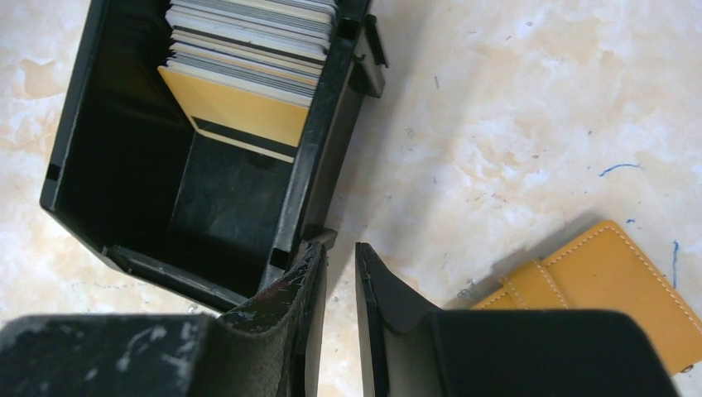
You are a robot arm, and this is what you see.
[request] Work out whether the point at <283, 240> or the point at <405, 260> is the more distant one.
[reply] The point at <405, 260>
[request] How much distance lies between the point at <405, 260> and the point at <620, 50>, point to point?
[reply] 15.6 cm
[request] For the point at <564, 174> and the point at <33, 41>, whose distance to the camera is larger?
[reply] The point at <33, 41>
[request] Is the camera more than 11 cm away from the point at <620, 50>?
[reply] Yes
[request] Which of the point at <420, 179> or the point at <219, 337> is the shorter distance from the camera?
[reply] The point at <219, 337>
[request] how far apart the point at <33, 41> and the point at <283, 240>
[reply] 26.6 cm
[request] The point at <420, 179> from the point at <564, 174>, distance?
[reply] 7.5 cm
